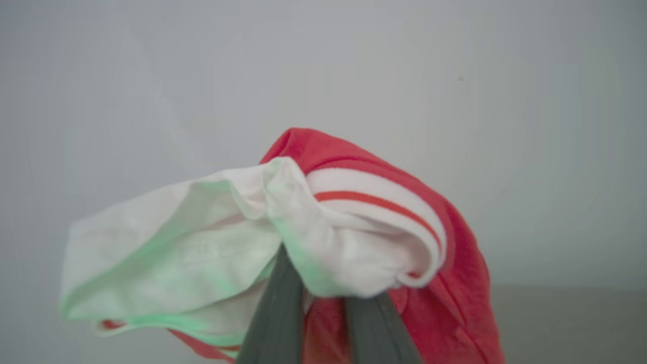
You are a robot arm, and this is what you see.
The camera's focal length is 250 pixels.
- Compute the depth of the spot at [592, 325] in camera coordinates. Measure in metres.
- 0.332 metres
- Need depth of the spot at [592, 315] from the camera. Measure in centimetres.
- 34.2 centimetres
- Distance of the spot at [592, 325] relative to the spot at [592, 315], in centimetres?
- 1.7 centimetres
